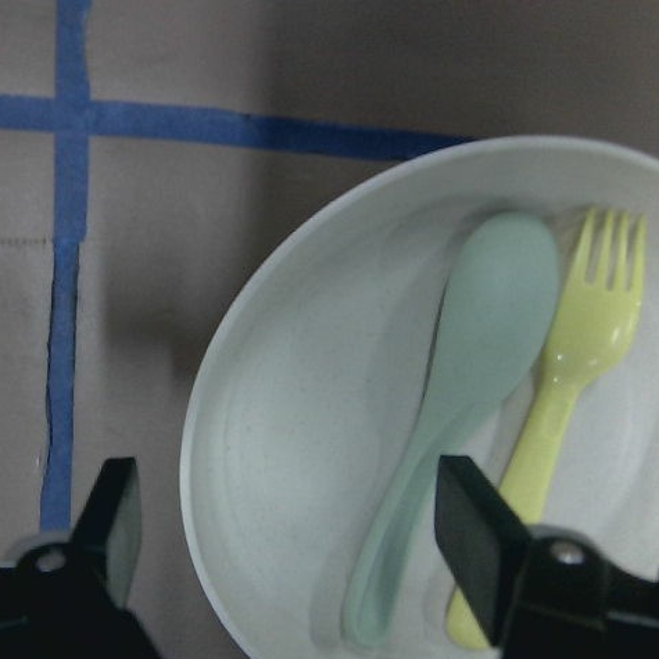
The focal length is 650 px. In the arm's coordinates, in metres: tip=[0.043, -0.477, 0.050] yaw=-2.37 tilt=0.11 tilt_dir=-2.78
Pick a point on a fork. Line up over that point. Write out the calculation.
Fork: pixel (598, 308)
Spot straight below the gripper: (261, 400)
Error right in the picture ≈ 0.103 m
Error up in the picture ≈ 0.033 m
Picture right, in the arm's axes = (cos(yaw), sin(yaw)) = (cos(-2.37), sin(-2.37)) = (-0.717, -0.697)
Picture up, in the arm's axes = (-sin(yaw), cos(yaw)) = (0.697, -0.717)
Move = error right × picture right + error up × picture up = 0.103 × (-0.717, -0.697) + 0.033 × (0.697, -0.717) = (-0.051, -0.095) m
Goal = tip + move = (0.043, -0.477) + (-0.051, -0.095) = (-0.008, -0.572) m
Length of the move = √((-0.051)² + (-0.095)²) = 0.108 m
Lined up before the move (within 0.02 m)? 0.108 ≥ 0.02, so no
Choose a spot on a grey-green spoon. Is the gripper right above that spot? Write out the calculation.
Grey-green spoon: pixel (500, 298)
Spot straight below the gripper: (261, 400)
Error right in the picture ≈ 0.074 m
Error up in the picture ≈ 0.036 m
Picture right, in the arm's axes = (cos(yaw), sin(yaw)) = (cos(-2.37), sin(-2.37)) = (-0.717, -0.697)
Picture up, in the arm's axes = (-sin(yaw), cos(yaw)) = (0.697, -0.717)
Move = error right × picture right + error up × picture up = 0.074 × (-0.717, -0.697) + 0.036 × (0.697, -0.717) = (-0.028, -0.077) m
Goal = tip + move = (0.043, -0.477) + (-0.028, -0.077) = (0.015, -0.554) m
Length of the move = √((-0.028)² + (-0.077)²) = 0.082 m
Lined up (within 0.02 m)? 0.082 ≥ 0.02, so no
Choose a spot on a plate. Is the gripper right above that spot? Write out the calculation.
Plate: pixel (305, 396)
Spot straight below the gripper: (261, 400)
Error right in the picture ≈ 0.015 m
Error up in the picture ≈ 0.001 m
Picture right, in the arm's axes = (cos(yaw), sin(yaw)) = (cos(-2.37), sin(-2.37)) = (-0.717, -0.697)
Picture up, in the arm's axes = (-sin(yaw), cos(yaw)) = (0.697, -0.717)
Move = error right × picture right + error up × picture up = 0.015 × (-0.717, -0.697) + 0.001 × (0.697, -0.717) = (-0.010, -0.011) m
Goal = tip + move = (0.043, -0.477) + (-0.010, -0.011) = (0.033, -0.488) m
Length of the move = √((-0.010)² + (-0.011)²) = 0.015 m
Lined up (within 0.02 m)? 0.015 < 0.02, so yes
